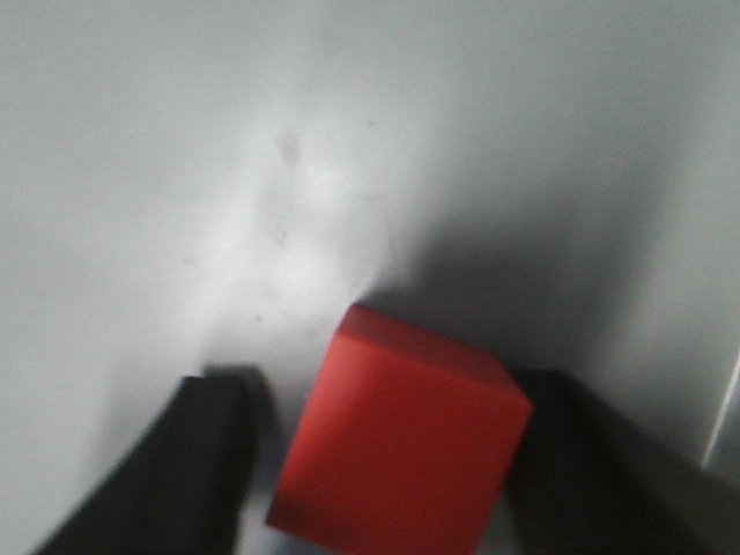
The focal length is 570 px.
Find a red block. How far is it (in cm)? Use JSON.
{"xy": [414, 419], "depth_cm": 9.0}
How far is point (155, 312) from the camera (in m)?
0.126
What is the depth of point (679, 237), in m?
0.126
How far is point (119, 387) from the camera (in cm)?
12.7
